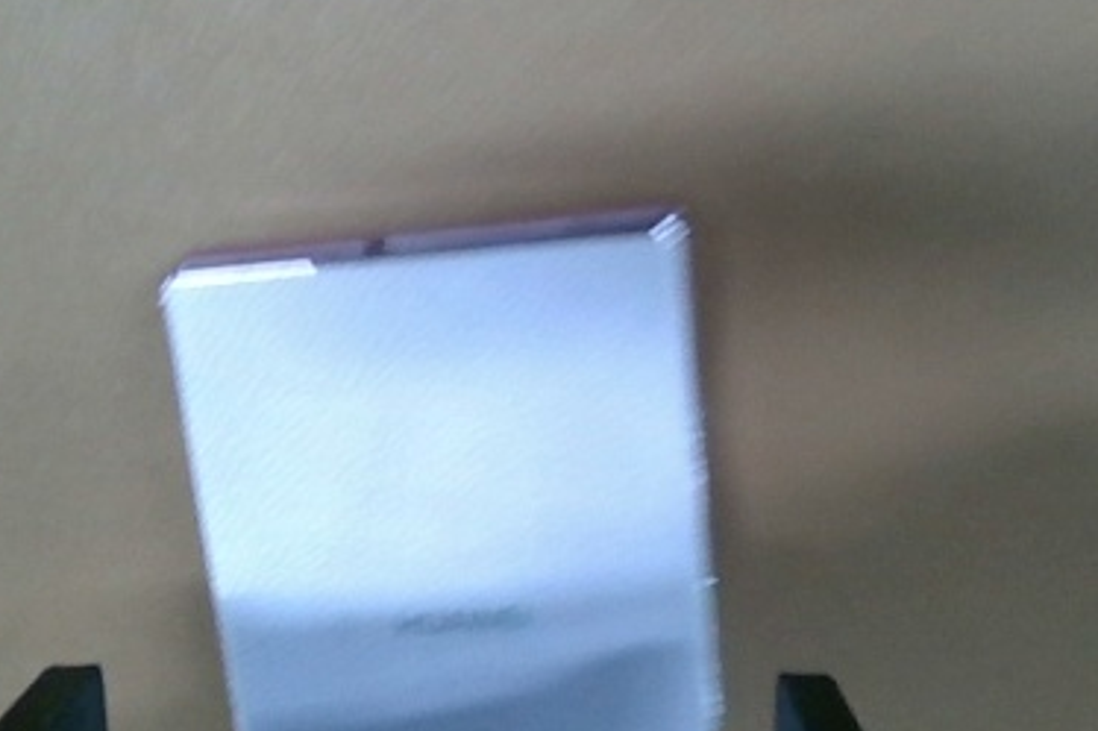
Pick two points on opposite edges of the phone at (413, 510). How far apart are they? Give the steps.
True span ≈ 7.5 cm
Endpoints: (202, 531), (704, 482)
Span in the image = √((704 - 202)² + (531 - 482)²) = 504 px
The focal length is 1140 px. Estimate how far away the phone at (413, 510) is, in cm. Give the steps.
Depth = focal length · true span / span in the image = 1140 · 7.5 / 504 = 17.0 cm
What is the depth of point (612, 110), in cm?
17.2
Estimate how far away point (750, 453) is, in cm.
18.1
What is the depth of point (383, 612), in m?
0.172
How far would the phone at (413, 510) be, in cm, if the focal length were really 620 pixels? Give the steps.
Depth = focal length · true span / span in the image = 620 · 7.5 / 504 = 9.2 cm
